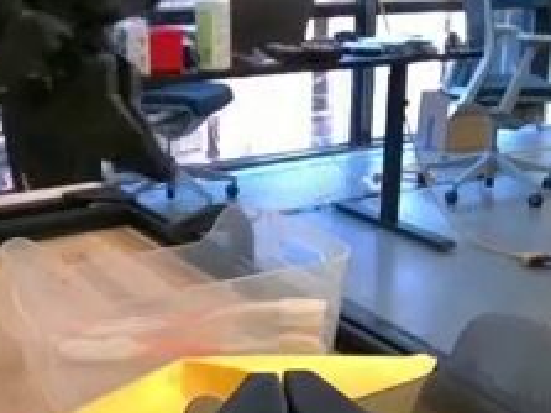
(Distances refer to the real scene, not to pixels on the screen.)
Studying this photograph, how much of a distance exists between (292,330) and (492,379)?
14.6 cm

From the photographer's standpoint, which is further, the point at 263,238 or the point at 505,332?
the point at 263,238

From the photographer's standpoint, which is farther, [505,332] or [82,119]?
[82,119]

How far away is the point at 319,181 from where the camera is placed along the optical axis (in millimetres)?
4298

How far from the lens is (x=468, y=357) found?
40.9 cm

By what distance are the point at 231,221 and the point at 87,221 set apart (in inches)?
8.97

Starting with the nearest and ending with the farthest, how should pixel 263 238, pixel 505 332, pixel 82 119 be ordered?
pixel 505 332, pixel 82 119, pixel 263 238

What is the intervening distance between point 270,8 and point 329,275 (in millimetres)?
2511

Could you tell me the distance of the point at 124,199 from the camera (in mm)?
843

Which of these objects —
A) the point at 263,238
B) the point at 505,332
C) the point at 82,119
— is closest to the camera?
the point at 505,332

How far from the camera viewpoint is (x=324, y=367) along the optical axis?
1.440ft

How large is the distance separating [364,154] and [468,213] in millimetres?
1000

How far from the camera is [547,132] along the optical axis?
17.827 feet

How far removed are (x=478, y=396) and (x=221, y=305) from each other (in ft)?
0.582

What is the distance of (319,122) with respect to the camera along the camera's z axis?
4.703 m

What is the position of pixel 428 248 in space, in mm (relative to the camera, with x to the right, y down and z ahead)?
(649, 186, 3481)

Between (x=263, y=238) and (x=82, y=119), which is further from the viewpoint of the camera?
(x=263, y=238)

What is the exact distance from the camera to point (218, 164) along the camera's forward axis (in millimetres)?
4375

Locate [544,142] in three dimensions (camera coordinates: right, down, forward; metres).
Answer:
(1.676, -0.392, 5.188)

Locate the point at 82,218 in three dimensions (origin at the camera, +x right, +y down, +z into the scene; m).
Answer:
(-0.197, 0.013, 0.802)

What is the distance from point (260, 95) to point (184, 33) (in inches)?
71.47

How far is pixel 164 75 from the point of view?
257.7cm

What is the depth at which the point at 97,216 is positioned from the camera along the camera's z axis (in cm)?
81.0
